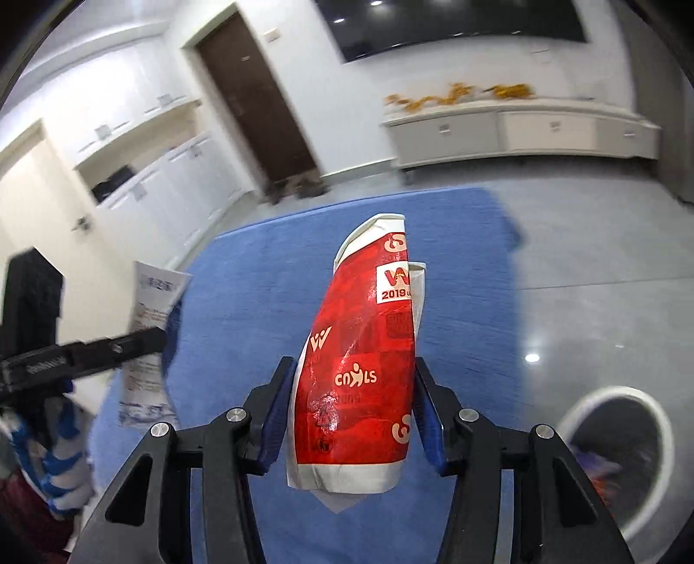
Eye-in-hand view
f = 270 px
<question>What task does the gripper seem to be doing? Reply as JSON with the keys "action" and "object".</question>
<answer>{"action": "holding", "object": "crushed red paper cup"}</answer>
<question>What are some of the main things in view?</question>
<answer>Grippers, crumpled items, blue-covered table, cabinets, door, round bin</answer>
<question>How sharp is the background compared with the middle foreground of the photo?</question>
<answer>Blurrier than the foreground</answer>
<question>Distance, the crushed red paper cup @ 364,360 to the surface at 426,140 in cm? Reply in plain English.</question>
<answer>Close to 144.0 cm.</answer>
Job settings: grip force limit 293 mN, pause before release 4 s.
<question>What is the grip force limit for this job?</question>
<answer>The grip force limit is 293 mN.</answer>
